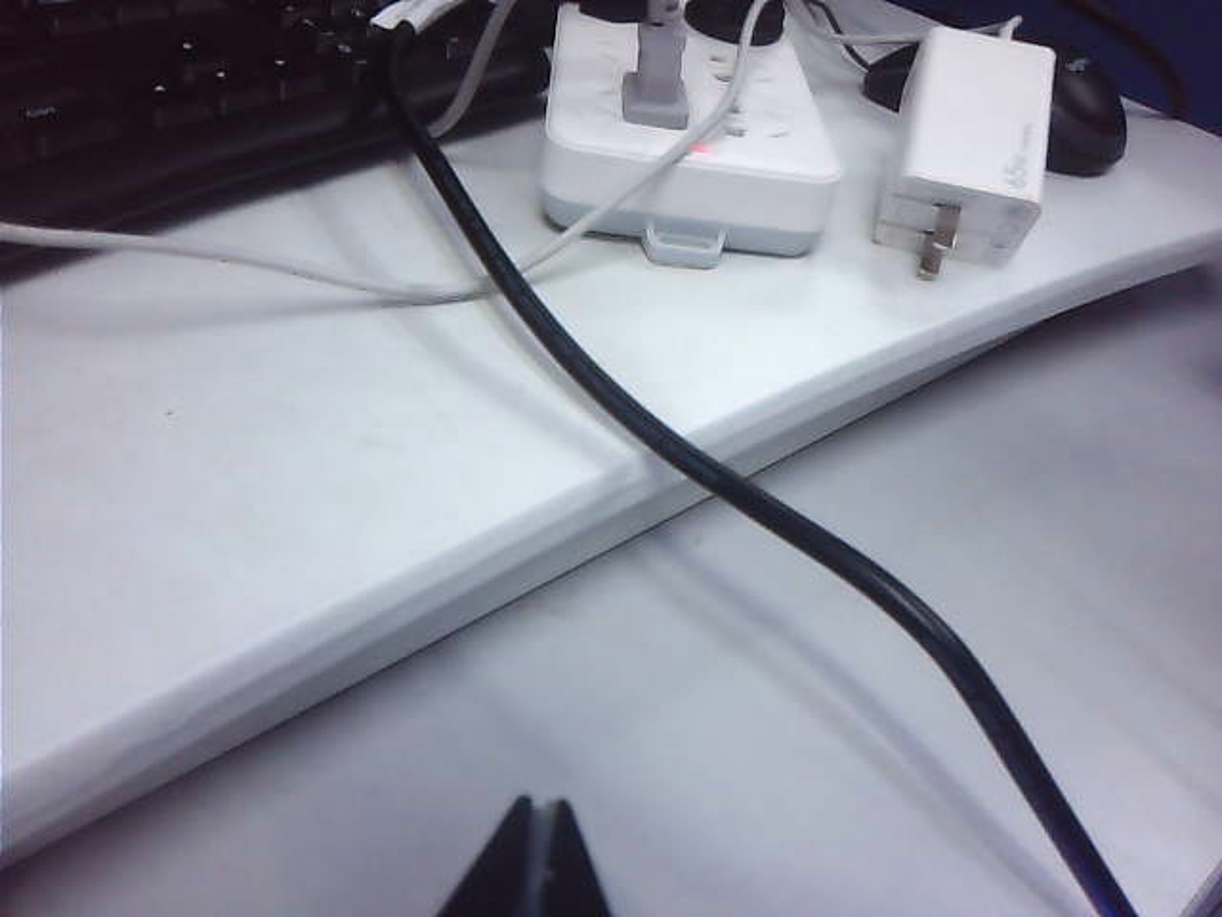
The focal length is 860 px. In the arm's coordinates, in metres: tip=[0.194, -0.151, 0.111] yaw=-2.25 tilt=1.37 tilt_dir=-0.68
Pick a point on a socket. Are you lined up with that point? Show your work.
Socket: pixel (697, 172)
Spot straight below the gripper: below the picture
Offset right in the picture ~ 0.026 m
Offset up in the picture ~ 0.201 m
Picture right, in the arm's axes = (cos(yaw), sin(yaw)) = (cos(-2.25), sin(-2.25)) = (-0.628, -0.778)
Picture up, in the arm's axes = (-sin(yaw), cos(yaw)) = (0.778, -0.628)
Move = offset right * picture right + offset up * picture up = 0.026 * (-0.628, -0.778) + 0.201 * (0.778, -0.628) = (0.140, -0.146) m
Target = tip + move = (0.194, -0.151) + (0.140, -0.146) = (0.334, -0.297) m
Distance to move = sqrt(0.140**2 + (-0.146)**2) = 0.202 m
Lined up (within 0.02 m)? 0.202 >= 0.02, so no
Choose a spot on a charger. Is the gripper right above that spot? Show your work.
Charger: pixel (974, 125)
Spot straight below the gripper: below the picture
Offset right in the picture ~ 0.113 m
Offset up in the picture ~ 0.228 m
Picture right, in the arm's axes = (cos(yaw), sin(yaw)) = (cos(-2.25), sin(-2.25)) = (-0.628, -0.778)
Picture up, in the arm's axes = (-sin(yaw), cos(yaw)) = (0.778, -0.628)
Move = offset right * picture right + offset up * picture up = 0.113 * (-0.628, -0.778) + 0.228 * (0.778, -0.628) = (0.106, -0.231) m
Target = tip + move = (0.194, -0.151) + (0.106, -0.231) = (0.300, -0.382) m
Distance to move = sqrt(0.106**2 + (-0.231)**2) = 0.254 m
Lined up (within 0.02 m)? 0.254 >= 0.02, so no
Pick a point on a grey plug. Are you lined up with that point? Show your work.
Grey plug: pixel (653, 79)
Spot straight below the gripper: below the picture
Offset right in the picture ~ 0.012 m
Offset up in the picture ~ 0.223 m
Picture right, in the arm's axes = (cos(yaw), sin(yaw)) = (cos(-2.25), sin(-2.25)) = (-0.628, -0.778)
Picture up, in the arm's axes = (-sin(yaw), cos(yaw)) = (0.778, -0.628)
Move = offset right * picture right + offset up * picture up = 0.012 * (-0.628, -0.778) + 0.223 * (0.778, -0.628) = (0.166, -0.149) m
Target = tip + move = (0.194, -0.151) + (0.166, -0.149) = (0.360, -0.300) m
Distance to move = sqrt(0.166**2 + (-0.149)**2) = 0.223 m
Lined up (within 0.02 m)? 0.223 >= 0.02, so no
